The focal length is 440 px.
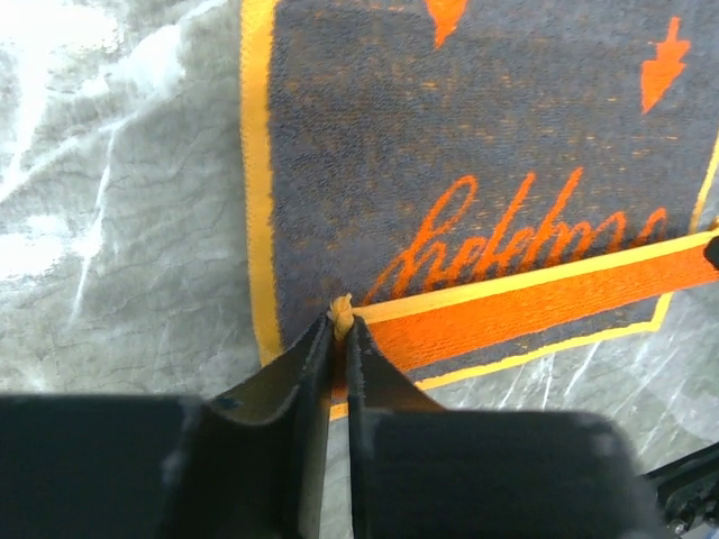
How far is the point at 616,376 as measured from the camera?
0.912 ft

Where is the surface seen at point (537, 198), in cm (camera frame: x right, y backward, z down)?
(7.9, -19.3, -3.3)

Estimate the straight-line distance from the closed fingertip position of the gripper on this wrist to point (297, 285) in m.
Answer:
0.024

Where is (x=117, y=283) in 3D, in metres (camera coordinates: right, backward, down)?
(-0.074, -0.134, 0.003)

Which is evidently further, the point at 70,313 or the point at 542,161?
the point at 542,161

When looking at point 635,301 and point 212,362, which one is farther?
point 635,301

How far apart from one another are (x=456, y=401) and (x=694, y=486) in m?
0.317

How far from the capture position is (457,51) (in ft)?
0.504

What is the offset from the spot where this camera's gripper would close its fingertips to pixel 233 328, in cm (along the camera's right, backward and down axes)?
(-3.8, -0.6, 0.2)

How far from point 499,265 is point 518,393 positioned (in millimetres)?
85

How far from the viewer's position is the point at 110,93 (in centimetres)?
11.8

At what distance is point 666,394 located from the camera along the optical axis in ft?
1.040

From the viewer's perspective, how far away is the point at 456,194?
0.575 feet

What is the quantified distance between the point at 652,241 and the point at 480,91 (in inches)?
5.76

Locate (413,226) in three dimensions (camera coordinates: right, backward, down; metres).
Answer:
(0.022, -0.172, -0.018)

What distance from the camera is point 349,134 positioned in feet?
0.486

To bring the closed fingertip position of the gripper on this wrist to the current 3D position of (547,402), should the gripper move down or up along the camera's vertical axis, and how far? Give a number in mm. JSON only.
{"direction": "down", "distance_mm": 58}

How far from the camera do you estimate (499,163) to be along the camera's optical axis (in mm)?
179

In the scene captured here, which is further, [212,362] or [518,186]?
[518,186]

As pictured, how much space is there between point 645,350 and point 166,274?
29.0 cm

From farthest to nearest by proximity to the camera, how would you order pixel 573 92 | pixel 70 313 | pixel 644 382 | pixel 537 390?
pixel 644 382 > pixel 537 390 > pixel 573 92 > pixel 70 313

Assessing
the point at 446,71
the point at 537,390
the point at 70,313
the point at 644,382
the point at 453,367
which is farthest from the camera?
the point at 644,382

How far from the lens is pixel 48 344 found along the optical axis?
0.132 m

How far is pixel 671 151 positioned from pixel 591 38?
83 millimetres

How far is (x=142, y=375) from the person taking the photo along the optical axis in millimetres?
147

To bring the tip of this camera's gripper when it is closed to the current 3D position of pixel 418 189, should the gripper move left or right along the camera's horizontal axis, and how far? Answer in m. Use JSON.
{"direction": "right", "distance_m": 0.029}

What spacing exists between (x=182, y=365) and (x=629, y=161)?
0.217 metres
